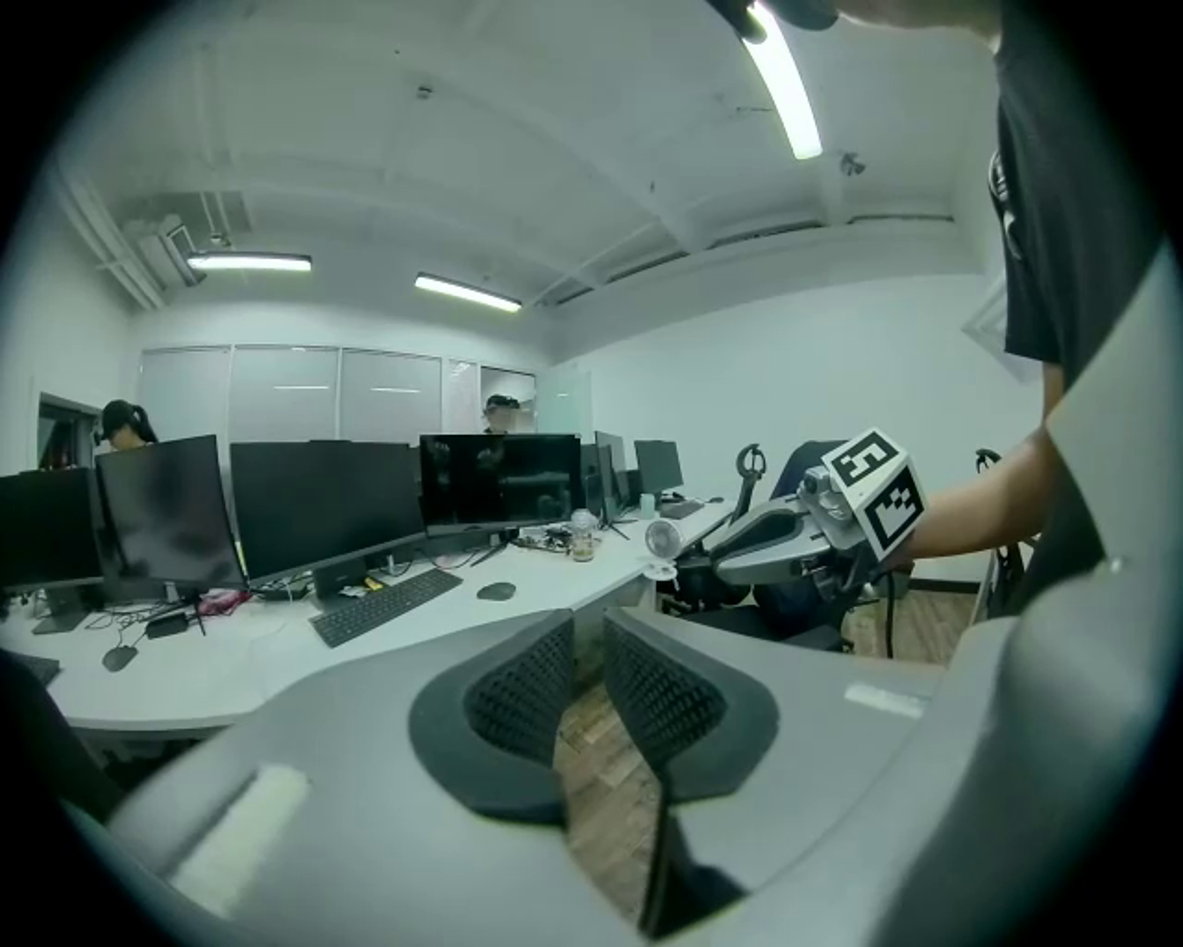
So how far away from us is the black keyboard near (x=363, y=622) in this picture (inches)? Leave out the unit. 19.4
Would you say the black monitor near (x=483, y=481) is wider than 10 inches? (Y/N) Y
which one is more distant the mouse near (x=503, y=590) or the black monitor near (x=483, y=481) black monitor
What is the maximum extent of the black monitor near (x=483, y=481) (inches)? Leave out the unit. 23.6
